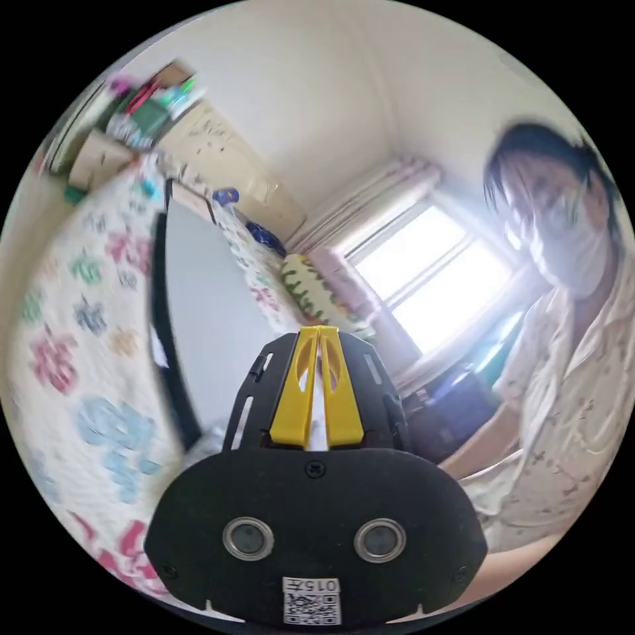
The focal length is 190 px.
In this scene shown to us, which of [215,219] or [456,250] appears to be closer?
[215,219]

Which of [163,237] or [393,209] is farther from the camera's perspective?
[393,209]

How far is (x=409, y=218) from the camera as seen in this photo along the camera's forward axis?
2.422 meters

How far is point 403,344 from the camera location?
78.72 inches

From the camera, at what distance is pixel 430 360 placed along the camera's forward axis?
1.593 meters

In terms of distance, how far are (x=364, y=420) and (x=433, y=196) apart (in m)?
3.483

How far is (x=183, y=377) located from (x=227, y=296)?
1.669 ft

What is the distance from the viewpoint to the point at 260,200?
7.116ft

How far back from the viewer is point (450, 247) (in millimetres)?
2091

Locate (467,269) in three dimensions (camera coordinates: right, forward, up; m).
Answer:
(1.980, 1.928, 0.713)

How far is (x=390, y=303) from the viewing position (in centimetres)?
232.1

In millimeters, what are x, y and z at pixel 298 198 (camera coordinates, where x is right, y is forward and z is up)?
(-313, 2465, 1925)

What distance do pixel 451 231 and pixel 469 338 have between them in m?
1.729

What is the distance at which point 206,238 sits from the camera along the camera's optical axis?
99.2cm

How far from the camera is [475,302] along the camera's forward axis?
5.963 ft

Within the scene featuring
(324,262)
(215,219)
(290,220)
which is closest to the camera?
(215,219)

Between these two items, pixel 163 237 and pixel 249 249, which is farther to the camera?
pixel 249 249

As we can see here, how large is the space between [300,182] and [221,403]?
289.5 centimetres

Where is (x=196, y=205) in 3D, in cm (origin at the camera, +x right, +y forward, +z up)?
(-100.5, 112.8, 96.3)

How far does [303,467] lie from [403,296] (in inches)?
98.53

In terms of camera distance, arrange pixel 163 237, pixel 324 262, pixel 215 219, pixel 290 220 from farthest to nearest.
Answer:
pixel 290 220
pixel 324 262
pixel 215 219
pixel 163 237

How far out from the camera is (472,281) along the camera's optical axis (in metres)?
1.875

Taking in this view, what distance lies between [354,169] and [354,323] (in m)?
2.607
